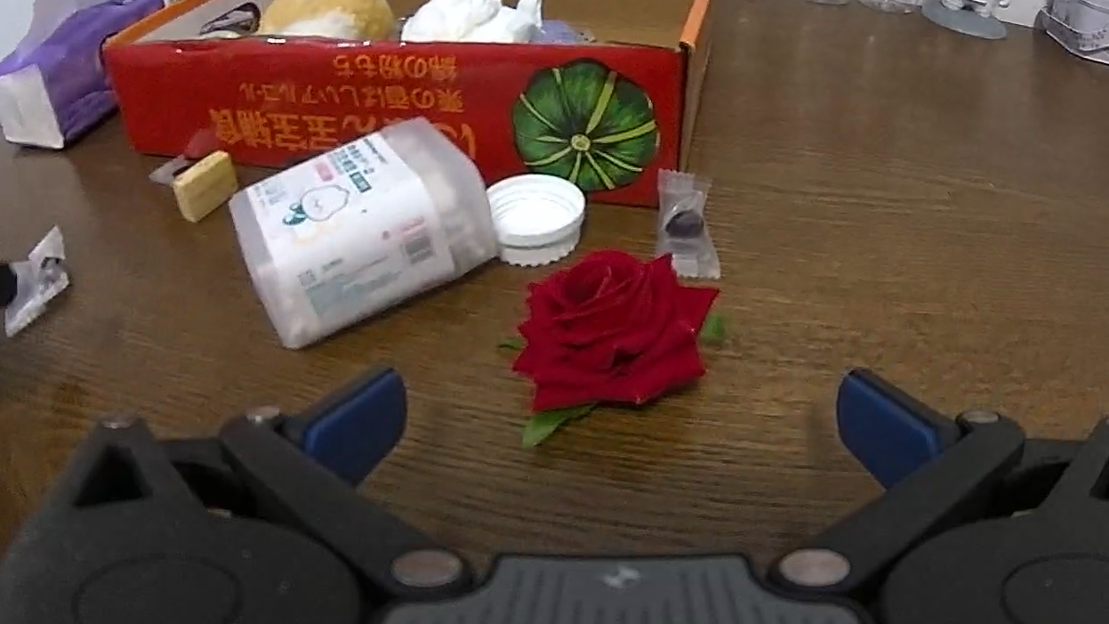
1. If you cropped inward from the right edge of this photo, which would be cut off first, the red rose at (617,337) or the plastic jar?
the red rose
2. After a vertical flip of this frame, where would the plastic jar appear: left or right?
left
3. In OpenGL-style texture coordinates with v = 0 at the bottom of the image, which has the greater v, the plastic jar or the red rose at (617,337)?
the plastic jar
